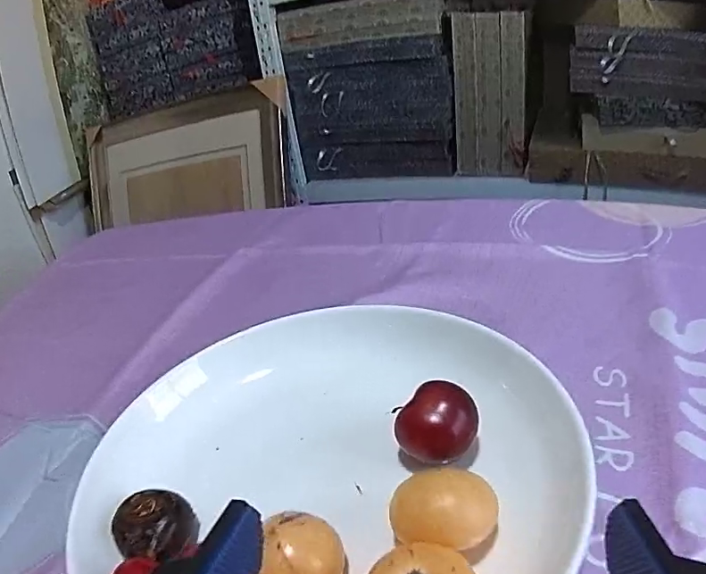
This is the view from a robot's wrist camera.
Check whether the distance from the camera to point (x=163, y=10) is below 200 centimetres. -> yes
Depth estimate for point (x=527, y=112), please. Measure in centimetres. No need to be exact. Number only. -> 116
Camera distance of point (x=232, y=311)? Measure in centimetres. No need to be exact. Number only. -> 45
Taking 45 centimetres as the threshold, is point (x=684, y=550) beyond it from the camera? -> no
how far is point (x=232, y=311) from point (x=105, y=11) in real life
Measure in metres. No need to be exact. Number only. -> 1.42
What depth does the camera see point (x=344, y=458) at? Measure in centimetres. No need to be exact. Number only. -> 28
